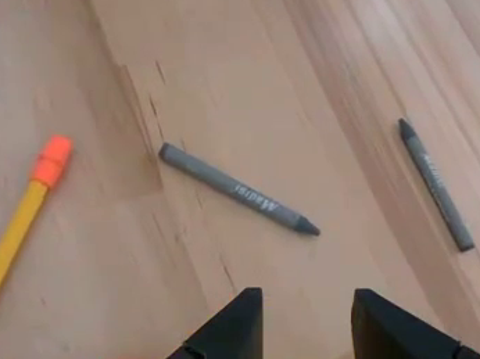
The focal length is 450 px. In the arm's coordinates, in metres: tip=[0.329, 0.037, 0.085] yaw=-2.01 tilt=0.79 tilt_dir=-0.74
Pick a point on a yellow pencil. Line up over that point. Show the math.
Yellow pencil: pixel (56, 154)
Spot straight below the gripper: (228, 353)
Offset right in the picture: about -0.082 m
Offset up in the picture: about 0.081 m
Picture right, in the arm's axes = (cos(yaw), sin(yaw)) = (cos(-2.01), sin(-2.01)) = (-0.425, -0.905)
Picture up, in the arm's axes = (-sin(yaw), cos(yaw)) = (0.905, -0.425)
Move = offset right * picture right + offset up * picture up = -0.082 * (-0.425, -0.905) + 0.081 * (0.905, -0.425) = (0.108, 0.040) m
Target = tip + move = (0.329, 0.037) + (0.108, 0.040) = (0.437, 0.077) m
Length of the move = sqrt(0.108^2 + 0.040^2) = 0.115 m
Already lined up (within 0.02 m)? 0.115 >= 0.02, so no
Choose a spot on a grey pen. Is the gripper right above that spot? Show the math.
Grey pen: pixel (176, 157)
Spot straight below the gripper: (228, 353)
Offset right in the picture: about -0.030 m
Offset up in the picture: about 0.090 m
Picture right, in the arm's axes = (cos(yaw), sin(yaw)) = (cos(-2.01), sin(-2.01)) = (-0.425, -0.905)
Picture up, in the arm's axes = (-sin(yaw), cos(yaw)) = (0.905, -0.425)
Move = offset right * picture right + offset up * picture up = -0.030 * (-0.425, -0.905) + 0.090 * (0.905, -0.425) = (0.094, -0.011) m
Target = tip + move = (0.329, 0.037) + (0.094, -0.011) = (0.423, 0.026) m
Length of the move = sqrt(0.094^2 + (-0.011)^2) = 0.095 m
Lined up (within 0.02 m)? 0.095 >= 0.02, so no
